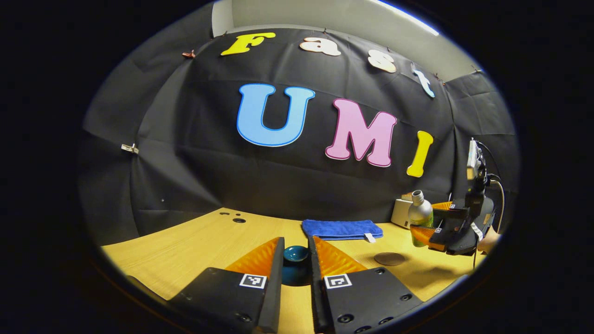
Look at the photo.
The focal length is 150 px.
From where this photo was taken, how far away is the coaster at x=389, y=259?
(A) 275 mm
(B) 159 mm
A
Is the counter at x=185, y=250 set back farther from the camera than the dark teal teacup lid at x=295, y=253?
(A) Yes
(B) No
A
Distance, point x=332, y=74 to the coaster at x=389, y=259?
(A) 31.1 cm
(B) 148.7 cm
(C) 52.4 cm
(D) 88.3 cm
D
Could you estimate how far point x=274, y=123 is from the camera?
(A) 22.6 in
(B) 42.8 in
A
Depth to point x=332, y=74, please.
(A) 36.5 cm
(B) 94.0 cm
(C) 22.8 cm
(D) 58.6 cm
D
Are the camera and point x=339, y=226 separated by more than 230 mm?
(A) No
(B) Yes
B
